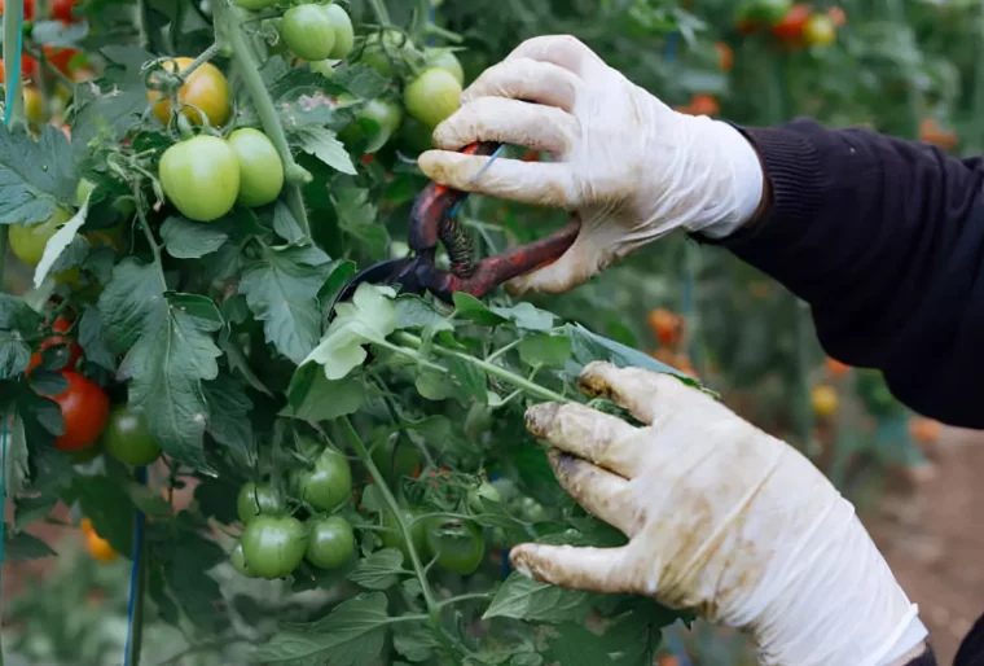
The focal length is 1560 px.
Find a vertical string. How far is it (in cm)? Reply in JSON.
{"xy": [134, 573], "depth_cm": 98.5}
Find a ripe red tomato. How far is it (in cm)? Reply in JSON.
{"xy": [80, 412], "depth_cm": 90.6}
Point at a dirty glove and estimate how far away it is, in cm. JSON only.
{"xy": [597, 156], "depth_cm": 96.7}
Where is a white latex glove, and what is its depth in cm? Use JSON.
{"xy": [720, 526], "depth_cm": 83.4}
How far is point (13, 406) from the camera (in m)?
0.865
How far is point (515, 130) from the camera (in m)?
0.924
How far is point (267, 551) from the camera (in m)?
0.851
